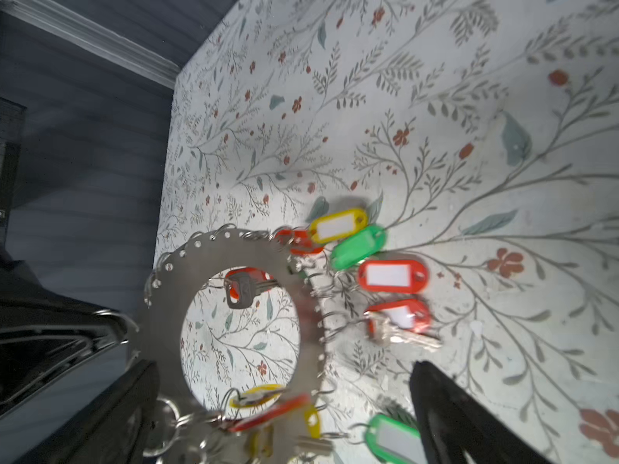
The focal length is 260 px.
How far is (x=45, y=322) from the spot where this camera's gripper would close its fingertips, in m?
0.11

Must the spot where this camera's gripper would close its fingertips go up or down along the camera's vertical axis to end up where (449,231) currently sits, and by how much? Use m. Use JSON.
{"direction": "up", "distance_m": 0.049}

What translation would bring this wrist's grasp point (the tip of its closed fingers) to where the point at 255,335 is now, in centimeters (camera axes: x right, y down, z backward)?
(-5.7, 6.9, -21.8)

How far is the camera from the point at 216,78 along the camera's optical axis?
0.47 meters

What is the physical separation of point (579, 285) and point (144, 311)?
225 millimetres

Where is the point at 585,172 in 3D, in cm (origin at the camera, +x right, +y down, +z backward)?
(13.5, -2.8, -14.2)

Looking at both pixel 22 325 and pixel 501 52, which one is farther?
pixel 501 52

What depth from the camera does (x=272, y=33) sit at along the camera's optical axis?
0.35 metres

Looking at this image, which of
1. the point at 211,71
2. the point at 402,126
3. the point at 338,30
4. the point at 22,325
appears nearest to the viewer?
the point at 22,325

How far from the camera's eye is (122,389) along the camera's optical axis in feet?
0.24

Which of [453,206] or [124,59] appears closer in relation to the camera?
[453,206]

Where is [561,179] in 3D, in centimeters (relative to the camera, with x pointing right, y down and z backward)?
(12.9, -2.6, -14.7)

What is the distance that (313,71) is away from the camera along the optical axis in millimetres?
286

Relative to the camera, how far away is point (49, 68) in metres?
0.53

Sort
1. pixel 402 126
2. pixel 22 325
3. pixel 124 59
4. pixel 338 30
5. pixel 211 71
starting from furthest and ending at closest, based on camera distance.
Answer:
1. pixel 124 59
2. pixel 211 71
3. pixel 338 30
4. pixel 402 126
5. pixel 22 325

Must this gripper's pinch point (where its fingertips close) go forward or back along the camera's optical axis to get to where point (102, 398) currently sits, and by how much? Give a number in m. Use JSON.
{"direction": "back", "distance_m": 0.028}

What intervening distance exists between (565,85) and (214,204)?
0.41 metres

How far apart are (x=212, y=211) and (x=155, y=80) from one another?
523mm

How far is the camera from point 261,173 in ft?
1.10

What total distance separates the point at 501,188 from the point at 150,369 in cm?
19.5

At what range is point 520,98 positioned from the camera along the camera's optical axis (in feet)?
0.53

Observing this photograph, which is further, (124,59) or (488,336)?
(124,59)

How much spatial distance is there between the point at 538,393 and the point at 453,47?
7.94 inches

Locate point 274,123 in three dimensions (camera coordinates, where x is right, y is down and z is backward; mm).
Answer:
(-46, -130, -328)

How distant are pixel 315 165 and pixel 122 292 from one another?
0.66 meters

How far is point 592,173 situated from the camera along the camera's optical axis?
0.461ft

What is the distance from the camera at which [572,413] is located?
138mm
